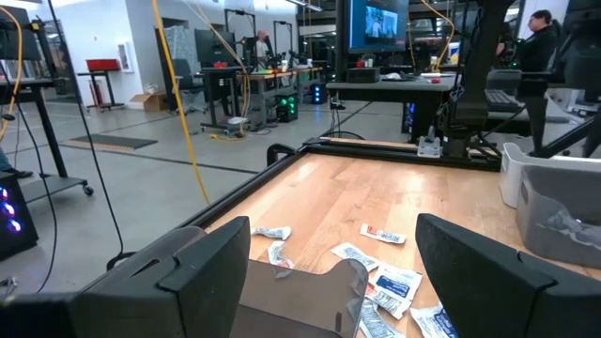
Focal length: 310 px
The gap from the gripper tips to the white packet seen at (347,252) is around thirty centimetres.
To center on the blue label seen at (395,286), the arm must translate right.
The remaining forward travel before the fingers are even with the blue label seen at (395,286) is seventeen centimetres.
